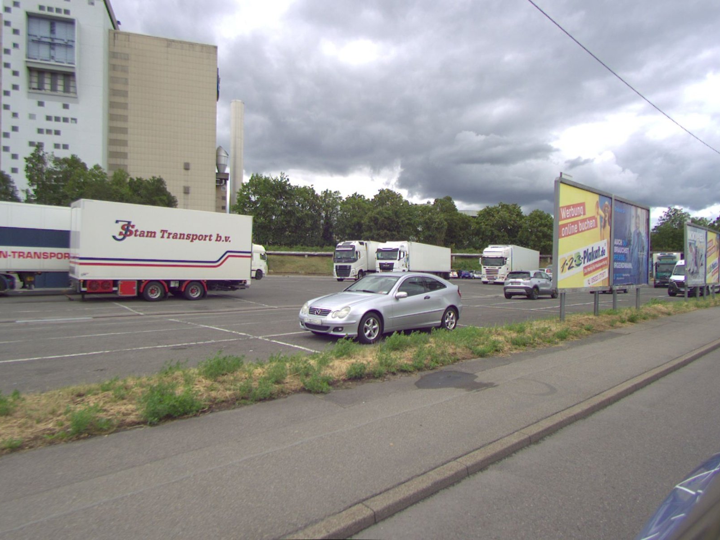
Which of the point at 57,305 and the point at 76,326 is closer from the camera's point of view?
the point at 76,326

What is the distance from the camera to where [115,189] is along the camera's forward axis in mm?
69109

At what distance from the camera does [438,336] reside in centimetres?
830

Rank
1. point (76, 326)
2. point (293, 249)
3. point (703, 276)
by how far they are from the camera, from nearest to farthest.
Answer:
point (76, 326), point (703, 276), point (293, 249)

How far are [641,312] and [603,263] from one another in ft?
5.60

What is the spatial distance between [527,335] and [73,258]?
1753 cm

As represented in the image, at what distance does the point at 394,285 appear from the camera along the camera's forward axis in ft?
30.9

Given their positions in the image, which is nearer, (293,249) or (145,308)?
(145,308)

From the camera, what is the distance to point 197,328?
1062cm

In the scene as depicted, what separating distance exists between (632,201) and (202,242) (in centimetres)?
1681

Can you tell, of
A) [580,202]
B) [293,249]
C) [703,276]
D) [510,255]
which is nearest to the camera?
[580,202]

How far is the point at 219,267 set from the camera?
20.7 m

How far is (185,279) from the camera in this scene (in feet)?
64.5

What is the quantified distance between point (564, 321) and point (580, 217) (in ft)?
9.25

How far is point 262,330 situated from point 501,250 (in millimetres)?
39536

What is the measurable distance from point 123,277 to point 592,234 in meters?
17.0

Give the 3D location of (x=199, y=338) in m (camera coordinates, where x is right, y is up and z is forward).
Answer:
(-3.37, -1.36, 9.13)

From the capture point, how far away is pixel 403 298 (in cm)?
955

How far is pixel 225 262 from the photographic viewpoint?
20.9 metres

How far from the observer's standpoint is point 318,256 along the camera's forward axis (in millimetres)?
76715

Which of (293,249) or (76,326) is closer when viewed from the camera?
(76,326)

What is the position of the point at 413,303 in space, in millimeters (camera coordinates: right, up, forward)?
(1138, -684, 9729)

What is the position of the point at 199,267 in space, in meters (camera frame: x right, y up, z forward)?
(-7.37, 0.11, 20.04)
